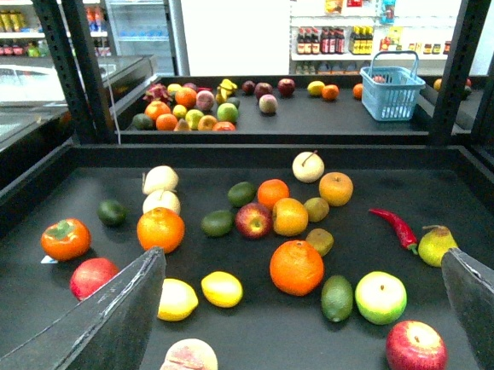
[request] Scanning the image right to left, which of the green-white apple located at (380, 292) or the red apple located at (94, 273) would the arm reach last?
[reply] The red apple.
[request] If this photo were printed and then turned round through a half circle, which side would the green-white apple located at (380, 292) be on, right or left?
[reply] Left.
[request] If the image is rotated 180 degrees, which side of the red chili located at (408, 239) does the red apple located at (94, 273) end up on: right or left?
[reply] Right.
